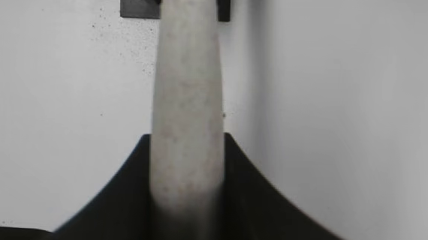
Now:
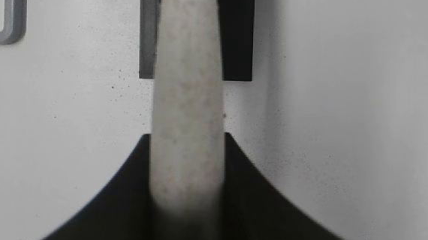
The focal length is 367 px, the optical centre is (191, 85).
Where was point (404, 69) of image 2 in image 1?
[375, 13]
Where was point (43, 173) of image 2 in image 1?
[22, 111]
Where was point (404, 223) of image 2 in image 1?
[373, 163]
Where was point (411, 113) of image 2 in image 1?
[380, 56]
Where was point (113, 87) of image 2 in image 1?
[93, 26]
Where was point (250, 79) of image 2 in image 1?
[228, 20]
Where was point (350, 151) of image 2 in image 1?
[322, 92]
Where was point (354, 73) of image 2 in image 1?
[328, 16]
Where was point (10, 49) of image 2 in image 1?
out of view
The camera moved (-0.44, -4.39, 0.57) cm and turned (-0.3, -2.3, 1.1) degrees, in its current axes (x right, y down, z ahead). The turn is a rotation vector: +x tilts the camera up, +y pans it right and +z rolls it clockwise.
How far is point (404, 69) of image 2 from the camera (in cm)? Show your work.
Match in image 1: (375, 13)
Lens distortion: small
With the camera's turn undone = (375, 13) rotated by (0.3, 2.3, -1.1) degrees = (393, 6)
Disparity in y = 6 - 69 = -63 px
Pixels from centre = 6 - 85 = -79 px
Depth = (focal length * move down - pixels from centre * move ahead) / disparity = (367 * (-4.39) - (-79) * 0.57) / (-63) = (-1611.13 - (-45.03)) / (-63) = -1566.1 / (-63) = 24.9 cm
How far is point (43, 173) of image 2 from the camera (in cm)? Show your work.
Match in image 1: (22, 111)
Lens distortion: small
With the camera's turn undone = (22, 111) rotated by (0.3, 2.3, -1.1) degrees = (40, 112)
Disparity in y = 112 - 173 = -61 px
Pixels from centre = 112 - 85 = 27 px
Depth = (focal length * move down - pixels from centre * move ahead) / disparity = (367 * (-4.39) - 27 * 0.57) / (-61) = (-1611.13 - 15.39) / (-61) = -1626.52 / (-61) = 26.7 cm
